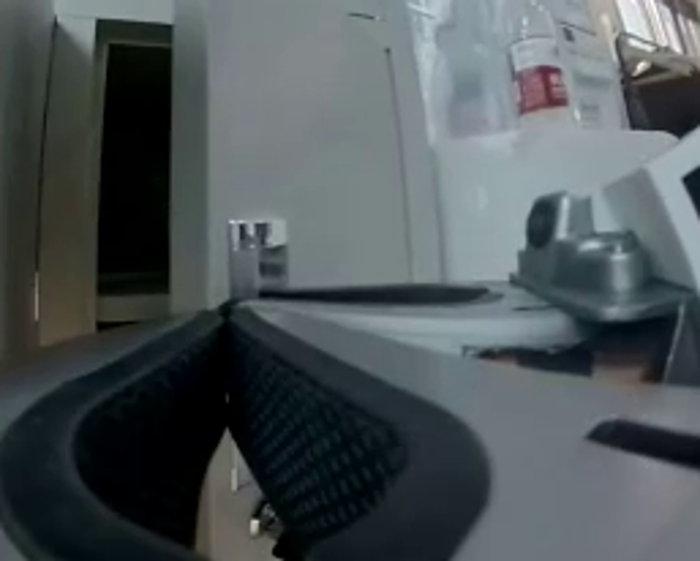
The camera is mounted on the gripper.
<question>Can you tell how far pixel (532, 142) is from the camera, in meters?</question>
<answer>0.355 meters</answer>
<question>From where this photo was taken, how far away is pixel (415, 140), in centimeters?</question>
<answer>35.8 centimeters</answer>
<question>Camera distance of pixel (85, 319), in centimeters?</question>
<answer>23.9 centimeters</answer>
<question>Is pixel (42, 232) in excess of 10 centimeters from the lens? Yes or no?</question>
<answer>yes</answer>
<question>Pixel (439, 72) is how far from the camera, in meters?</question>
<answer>0.474 meters</answer>
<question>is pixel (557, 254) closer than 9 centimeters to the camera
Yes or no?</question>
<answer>no</answer>
